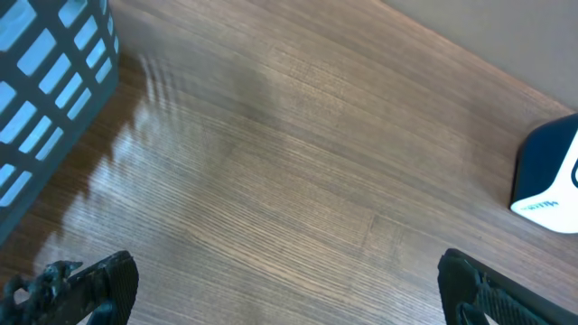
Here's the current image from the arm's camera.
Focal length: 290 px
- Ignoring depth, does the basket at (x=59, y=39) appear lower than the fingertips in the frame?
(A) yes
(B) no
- (B) no
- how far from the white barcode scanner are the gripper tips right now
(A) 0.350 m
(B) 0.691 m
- (A) 0.350 m
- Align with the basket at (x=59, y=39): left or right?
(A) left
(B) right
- (A) left
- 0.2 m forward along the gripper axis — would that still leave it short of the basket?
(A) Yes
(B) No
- (B) No
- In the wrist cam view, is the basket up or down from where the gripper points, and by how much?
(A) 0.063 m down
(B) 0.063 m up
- (B) 0.063 m up
